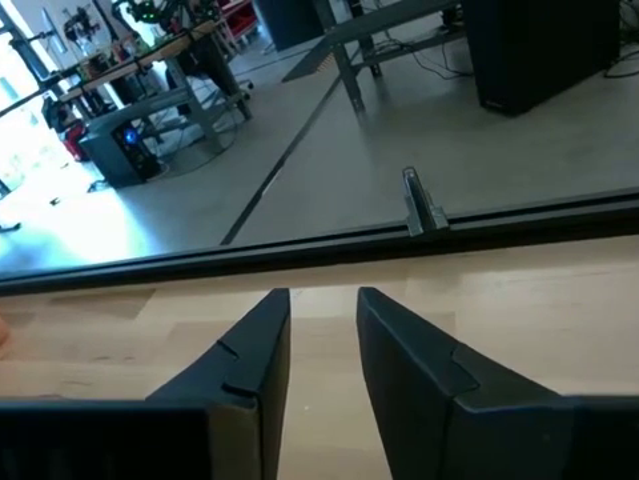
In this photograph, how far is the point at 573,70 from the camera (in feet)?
6.759

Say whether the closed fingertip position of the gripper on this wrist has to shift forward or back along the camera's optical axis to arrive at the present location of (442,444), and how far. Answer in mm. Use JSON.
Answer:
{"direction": "back", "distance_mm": 47}

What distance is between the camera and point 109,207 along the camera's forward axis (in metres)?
3.351

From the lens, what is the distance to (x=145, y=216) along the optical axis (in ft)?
9.544

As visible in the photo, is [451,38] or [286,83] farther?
[286,83]

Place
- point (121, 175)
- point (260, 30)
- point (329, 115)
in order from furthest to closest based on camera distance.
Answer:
1. point (260, 30)
2. point (121, 175)
3. point (329, 115)

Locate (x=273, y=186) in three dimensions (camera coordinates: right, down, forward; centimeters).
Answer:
(-27.1, -31.2, 250.5)

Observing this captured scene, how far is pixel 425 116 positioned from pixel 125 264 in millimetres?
2276

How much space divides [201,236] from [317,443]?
2.223m

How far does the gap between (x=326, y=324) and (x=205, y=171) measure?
9.920ft

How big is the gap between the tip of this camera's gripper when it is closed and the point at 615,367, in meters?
0.160

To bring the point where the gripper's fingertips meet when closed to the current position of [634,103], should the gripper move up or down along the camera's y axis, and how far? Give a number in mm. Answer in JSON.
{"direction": "up", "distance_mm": 570}

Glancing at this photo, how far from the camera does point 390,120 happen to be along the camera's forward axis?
8.436 ft

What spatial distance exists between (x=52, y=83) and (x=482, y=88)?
376.4 centimetres

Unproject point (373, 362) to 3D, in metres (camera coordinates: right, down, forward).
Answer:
(0.011, 0.025, 0.091)

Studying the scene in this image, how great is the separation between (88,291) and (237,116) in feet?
11.862

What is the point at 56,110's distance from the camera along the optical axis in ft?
15.594

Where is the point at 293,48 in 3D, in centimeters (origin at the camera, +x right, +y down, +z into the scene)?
(-31.9, -229.5, 517.8)

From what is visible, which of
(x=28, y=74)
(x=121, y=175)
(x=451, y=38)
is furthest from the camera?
(x=28, y=74)

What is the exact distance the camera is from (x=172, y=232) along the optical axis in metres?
2.523

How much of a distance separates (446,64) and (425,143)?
1040 mm

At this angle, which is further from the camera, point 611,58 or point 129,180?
point 129,180

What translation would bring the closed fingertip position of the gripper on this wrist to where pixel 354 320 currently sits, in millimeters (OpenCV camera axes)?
(18, 33, 169)

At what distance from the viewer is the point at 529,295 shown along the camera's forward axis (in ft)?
0.806

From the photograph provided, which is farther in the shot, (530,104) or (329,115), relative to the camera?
(329,115)

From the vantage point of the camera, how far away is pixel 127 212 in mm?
3096

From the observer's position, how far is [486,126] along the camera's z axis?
211.6 cm
